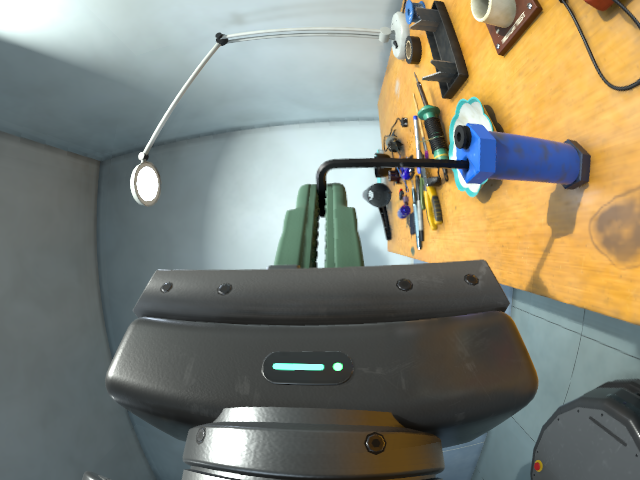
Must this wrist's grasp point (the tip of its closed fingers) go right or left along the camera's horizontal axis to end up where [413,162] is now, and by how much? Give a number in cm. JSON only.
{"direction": "right", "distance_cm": 5.0}

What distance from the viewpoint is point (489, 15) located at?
0.146 m

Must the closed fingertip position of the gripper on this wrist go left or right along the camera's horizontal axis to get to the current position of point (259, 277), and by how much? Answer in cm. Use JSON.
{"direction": "left", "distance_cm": 1.9}

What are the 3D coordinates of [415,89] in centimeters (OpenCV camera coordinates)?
(20.4, -32.1, 49.6)

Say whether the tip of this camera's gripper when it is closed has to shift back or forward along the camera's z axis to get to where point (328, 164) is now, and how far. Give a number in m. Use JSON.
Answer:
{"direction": "back", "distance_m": 0.018}

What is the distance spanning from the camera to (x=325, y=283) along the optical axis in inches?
2.91

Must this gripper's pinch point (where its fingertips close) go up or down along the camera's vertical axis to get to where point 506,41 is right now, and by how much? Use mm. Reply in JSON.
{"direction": "up", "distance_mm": 161}

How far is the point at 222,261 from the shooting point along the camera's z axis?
51.35 inches

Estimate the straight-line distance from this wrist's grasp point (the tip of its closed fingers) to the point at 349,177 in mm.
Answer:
1132

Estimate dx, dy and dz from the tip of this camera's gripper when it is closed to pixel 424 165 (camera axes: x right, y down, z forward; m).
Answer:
(0.057, -0.017, -0.021)

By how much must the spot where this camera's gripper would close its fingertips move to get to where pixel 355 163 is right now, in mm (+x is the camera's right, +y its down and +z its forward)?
(18, -16, -19)

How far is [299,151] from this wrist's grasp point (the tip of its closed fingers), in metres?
1.184

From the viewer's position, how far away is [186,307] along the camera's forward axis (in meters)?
0.069

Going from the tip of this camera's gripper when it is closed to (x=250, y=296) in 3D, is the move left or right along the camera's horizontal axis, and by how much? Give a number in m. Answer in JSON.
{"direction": "left", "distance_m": 0.021}

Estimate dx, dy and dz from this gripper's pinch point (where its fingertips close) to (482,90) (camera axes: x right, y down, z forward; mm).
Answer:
(188, -149, 83)

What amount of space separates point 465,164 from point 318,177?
0.282 ft

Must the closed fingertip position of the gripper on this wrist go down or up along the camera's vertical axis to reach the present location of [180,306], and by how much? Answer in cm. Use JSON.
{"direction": "down", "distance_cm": 4.4}

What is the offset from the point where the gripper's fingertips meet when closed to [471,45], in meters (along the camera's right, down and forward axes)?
(0.185, -0.215, 0.077)
